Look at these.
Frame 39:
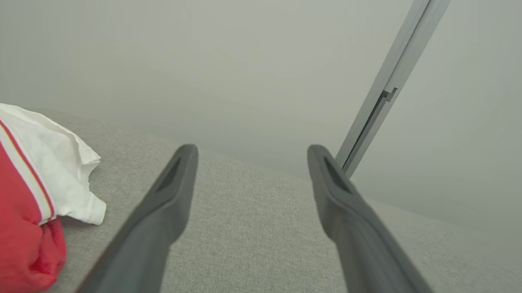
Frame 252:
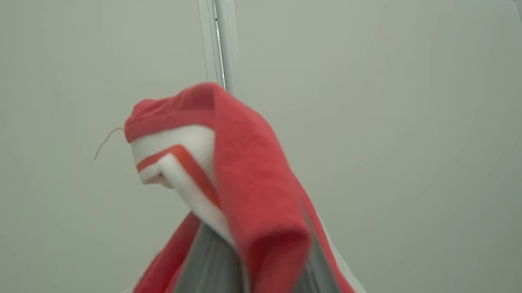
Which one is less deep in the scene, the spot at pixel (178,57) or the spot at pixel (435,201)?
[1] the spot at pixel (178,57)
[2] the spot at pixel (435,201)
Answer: 1
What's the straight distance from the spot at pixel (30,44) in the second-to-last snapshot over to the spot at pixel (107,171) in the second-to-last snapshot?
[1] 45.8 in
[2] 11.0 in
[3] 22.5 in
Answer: 3
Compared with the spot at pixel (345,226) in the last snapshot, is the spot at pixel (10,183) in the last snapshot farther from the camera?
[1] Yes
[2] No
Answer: 2
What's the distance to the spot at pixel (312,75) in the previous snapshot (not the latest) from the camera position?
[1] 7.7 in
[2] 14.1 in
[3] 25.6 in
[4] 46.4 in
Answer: 3
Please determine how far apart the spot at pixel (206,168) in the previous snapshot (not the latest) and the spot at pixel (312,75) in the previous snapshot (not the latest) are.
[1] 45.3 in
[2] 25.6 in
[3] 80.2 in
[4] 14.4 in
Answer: 4
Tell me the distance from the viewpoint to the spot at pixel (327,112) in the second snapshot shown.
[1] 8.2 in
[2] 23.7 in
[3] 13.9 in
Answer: 2
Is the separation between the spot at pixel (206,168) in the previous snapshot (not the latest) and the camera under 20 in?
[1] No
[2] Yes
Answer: 2
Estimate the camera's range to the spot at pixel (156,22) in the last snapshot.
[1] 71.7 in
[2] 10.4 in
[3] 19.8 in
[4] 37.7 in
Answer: 3
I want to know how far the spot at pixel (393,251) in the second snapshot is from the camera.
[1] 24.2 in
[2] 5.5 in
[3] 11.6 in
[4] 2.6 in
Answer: 1
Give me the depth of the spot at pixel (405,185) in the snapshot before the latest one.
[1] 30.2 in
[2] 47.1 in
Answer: 1
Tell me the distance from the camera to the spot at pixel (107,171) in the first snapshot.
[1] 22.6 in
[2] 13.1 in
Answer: 2
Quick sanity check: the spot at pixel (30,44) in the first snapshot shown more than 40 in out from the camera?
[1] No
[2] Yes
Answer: 1
